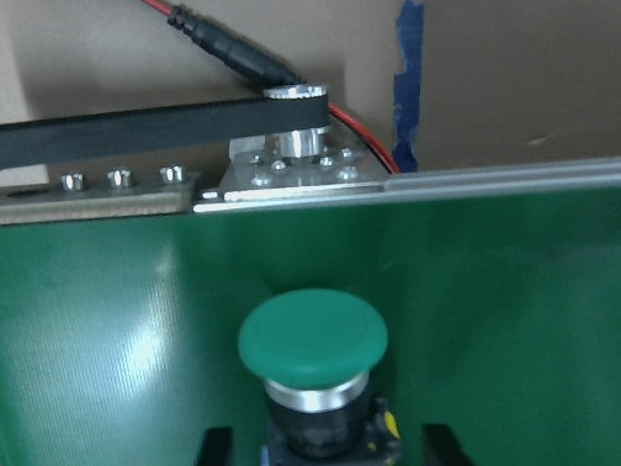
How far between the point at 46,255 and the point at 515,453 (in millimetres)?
155

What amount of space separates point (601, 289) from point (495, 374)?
39 millimetres

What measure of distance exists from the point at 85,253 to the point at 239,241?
43mm

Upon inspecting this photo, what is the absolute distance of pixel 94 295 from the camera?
6.30 inches

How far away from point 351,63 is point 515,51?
6.1 cm

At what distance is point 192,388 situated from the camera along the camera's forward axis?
0.559ft

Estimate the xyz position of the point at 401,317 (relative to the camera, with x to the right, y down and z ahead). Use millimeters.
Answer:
(26, 25, 168)

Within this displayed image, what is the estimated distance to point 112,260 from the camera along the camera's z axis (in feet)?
0.517

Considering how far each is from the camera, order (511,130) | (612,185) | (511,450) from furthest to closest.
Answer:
1. (511,130)
2. (511,450)
3. (612,185)

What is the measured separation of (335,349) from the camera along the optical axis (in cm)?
14.1

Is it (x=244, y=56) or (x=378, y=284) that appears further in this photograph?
(x=244, y=56)

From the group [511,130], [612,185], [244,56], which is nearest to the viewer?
[612,185]

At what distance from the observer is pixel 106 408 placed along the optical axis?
6.73 inches

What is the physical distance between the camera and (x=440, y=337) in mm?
170

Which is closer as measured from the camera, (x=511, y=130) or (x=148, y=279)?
(x=148, y=279)

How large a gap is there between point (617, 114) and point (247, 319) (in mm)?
170

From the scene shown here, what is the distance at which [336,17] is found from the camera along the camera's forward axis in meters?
0.211

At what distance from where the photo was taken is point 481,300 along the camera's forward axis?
16.7cm

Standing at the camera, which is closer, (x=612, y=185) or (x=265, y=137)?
(x=612, y=185)

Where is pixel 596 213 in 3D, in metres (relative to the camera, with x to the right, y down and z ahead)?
(0.078, -0.005, 0.159)

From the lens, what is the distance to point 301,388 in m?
0.140

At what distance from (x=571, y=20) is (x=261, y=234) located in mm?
146

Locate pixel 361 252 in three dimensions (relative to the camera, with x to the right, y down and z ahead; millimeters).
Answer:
(14, 5, 161)
